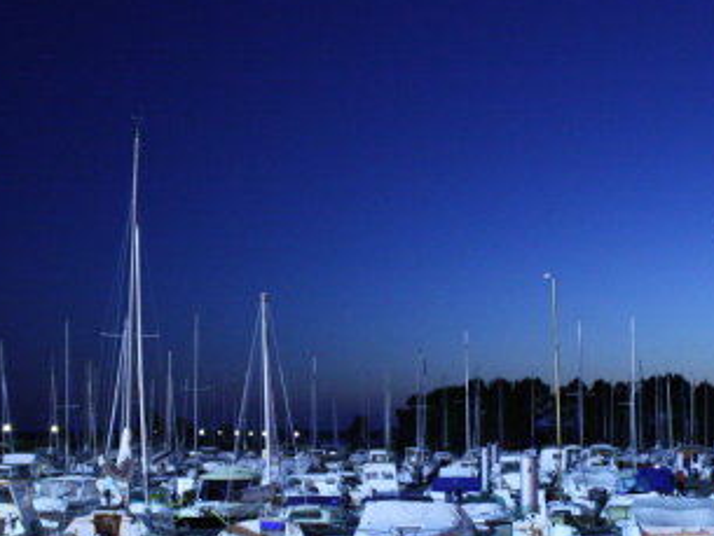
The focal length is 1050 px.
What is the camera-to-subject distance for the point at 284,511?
33.3 metres

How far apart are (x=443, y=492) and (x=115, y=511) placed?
39.9 feet

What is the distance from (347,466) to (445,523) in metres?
34.8

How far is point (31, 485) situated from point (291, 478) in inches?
428

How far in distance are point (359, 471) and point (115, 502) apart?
58.3 ft

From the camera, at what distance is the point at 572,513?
32.1 meters

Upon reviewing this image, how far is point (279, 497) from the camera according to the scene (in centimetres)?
3647

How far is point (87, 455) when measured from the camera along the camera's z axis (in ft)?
235

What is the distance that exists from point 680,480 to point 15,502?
25658 mm

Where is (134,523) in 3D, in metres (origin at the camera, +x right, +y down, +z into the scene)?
(-5.90, 6.85, 28.47)

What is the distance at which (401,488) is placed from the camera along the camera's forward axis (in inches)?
2008

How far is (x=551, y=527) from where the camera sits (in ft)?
88.2

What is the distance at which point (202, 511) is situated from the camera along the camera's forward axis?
1435 inches

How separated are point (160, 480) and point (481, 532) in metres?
18.6

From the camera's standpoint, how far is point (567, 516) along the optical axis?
32.0m

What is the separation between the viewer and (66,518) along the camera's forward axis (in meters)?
34.4

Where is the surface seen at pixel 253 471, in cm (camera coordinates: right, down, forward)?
(-447, 895, 4622)

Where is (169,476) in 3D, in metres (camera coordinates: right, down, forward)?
(-8.46, 9.54, 48.49)
